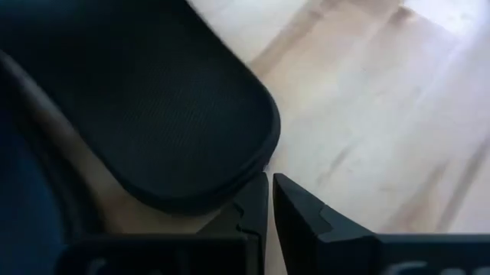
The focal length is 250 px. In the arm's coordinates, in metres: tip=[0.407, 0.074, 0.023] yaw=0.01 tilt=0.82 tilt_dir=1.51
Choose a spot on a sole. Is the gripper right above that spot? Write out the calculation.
Sole: pixel (145, 107)
Where the gripper would land: (263, 195)
Error right in the picture ≈ -0.058 m
Error up in the picture ≈ 0.034 m
Picture right, in the arm's axes = (cos(yaw), sin(yaw)) = (cos(0.01), sin(0.01)) = (1.000, 0.010)
Picture up, in the arm's axes = (-sin(yaw), cos(yaw)) = (-0.010, 1.000)
Move = error right × picture right + error up × picture up = -0.058 × (1.000, 0.010) + 0.034 × (-0.010, 1.000) = (-0.058, 0.033) m
Goal = tip + move = (0.407, 0.074) + (-0.058, 0.033) = (0.349, 0.107) m
Length of the move = √((-0.058)² + 0.033²) = 0.067 m
Lined up (within 0.02 m)? 0.067 ≥ 0.02, so no
